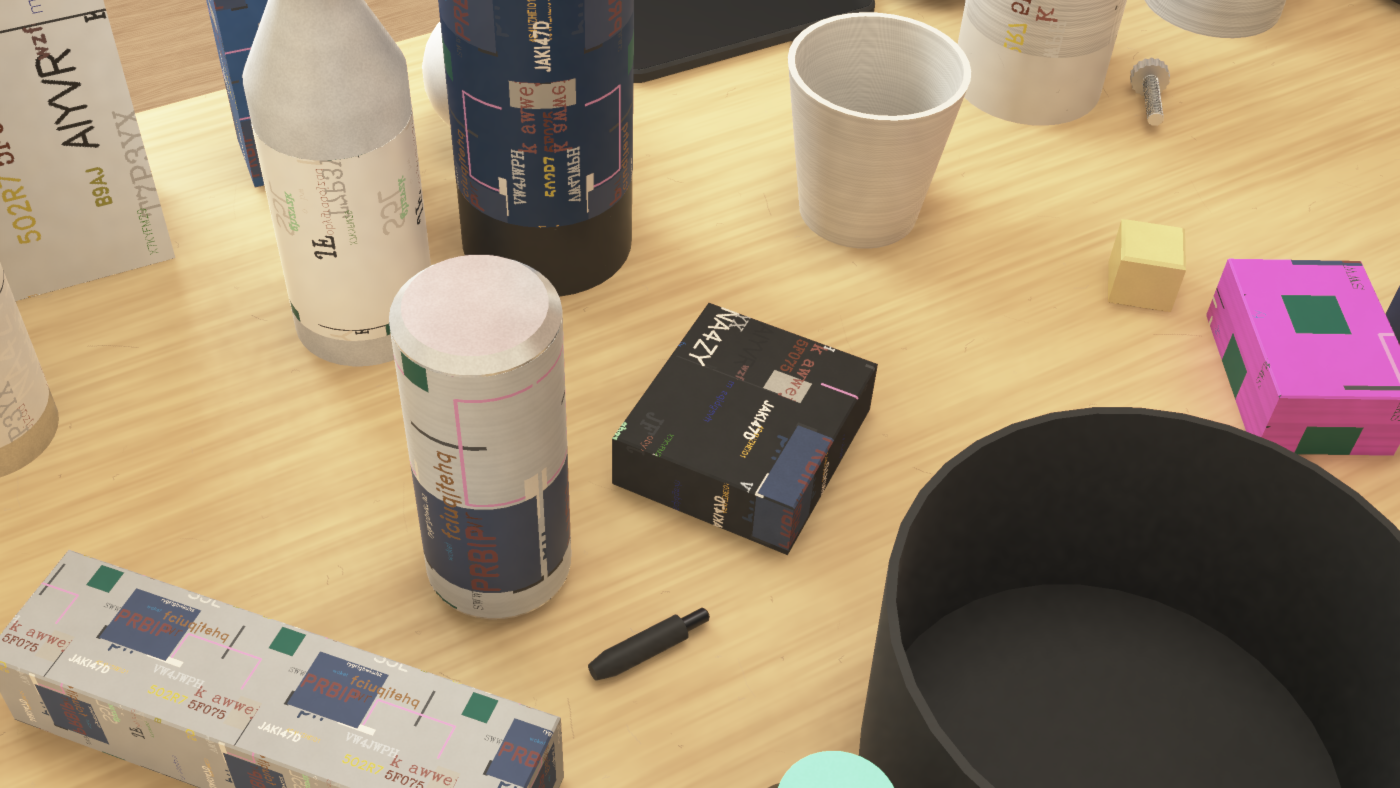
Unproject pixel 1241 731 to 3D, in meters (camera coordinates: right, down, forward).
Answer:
(0.186, 0.116, 0.533)

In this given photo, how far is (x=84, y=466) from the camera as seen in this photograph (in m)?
0.598

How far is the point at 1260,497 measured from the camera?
514 mm

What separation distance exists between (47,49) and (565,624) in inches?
11.53

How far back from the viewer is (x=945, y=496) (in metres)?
0.497

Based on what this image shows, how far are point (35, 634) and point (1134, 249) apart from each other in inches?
17.96

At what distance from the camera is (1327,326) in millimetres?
628

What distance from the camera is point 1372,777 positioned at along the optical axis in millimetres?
497

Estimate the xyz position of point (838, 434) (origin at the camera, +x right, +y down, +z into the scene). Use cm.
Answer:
(5.3, 1.5, 58.9)

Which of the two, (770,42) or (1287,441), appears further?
(770,42)

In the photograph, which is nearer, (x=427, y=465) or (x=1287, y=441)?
(x=427, y=465)

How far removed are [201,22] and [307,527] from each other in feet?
5.316

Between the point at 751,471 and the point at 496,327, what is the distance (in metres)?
0.140

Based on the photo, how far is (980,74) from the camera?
0.765 meters

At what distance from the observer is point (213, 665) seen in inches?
19.45

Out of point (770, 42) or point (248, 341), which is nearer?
point (248, 341)

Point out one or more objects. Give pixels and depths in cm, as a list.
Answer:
- plug (645,644): 54.1 cm

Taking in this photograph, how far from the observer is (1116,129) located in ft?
2.525
